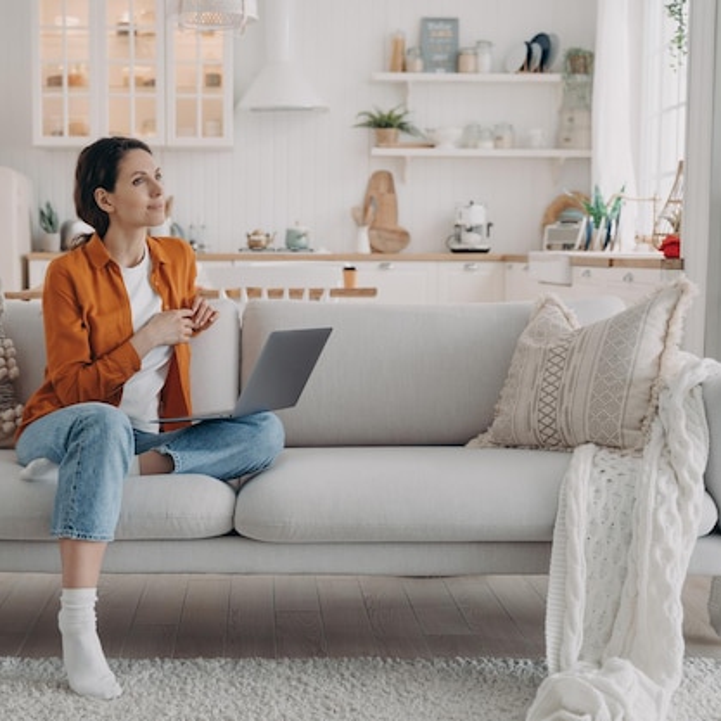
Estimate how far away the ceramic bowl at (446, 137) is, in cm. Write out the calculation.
Edge pixels: (427, 133), (462, 133)
Actual size ≈ 20.9 cm
Apparent size = 462 − 427 = 35 px
Focal length ≈ 1250 px
Distance = focal length × actual size ÷ apparent size = 1250 × 20.9 ÷ 35 = 746.4 cm
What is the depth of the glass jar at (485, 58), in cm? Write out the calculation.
Edge pixels: (484, 39), (483, 74)
Actual size ≈ 19.9 cm
Apparent size = √((484 − 483)² + (74 − 39)²) = 35 px
Distance = focal length × actual size ÷ apparent size = 1250 × 19.9 ÷ 35 = 710.7 cm
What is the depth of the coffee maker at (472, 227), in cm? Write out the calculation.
Edge pixels: (470, 200), (469, 252)
Actual size ≈ 30.1 cm
Apparent size = √((470 − 469)² + (252 − 200)²) = 52 px
Distance = focal length × actual size ÷ apparent size = 1250 × 30.1 ÷ 52 = 723.6 cm
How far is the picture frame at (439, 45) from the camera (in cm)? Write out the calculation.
Edge pixels: (438, 17), (438, 72)
Actual size ≈ 32.7 cm
Apparent size = 72 − 17 = 55 px
Distance = focal length × actual size ÷ apparent size = 1250 × 32.7 ÷ 55 = 743.2 cm
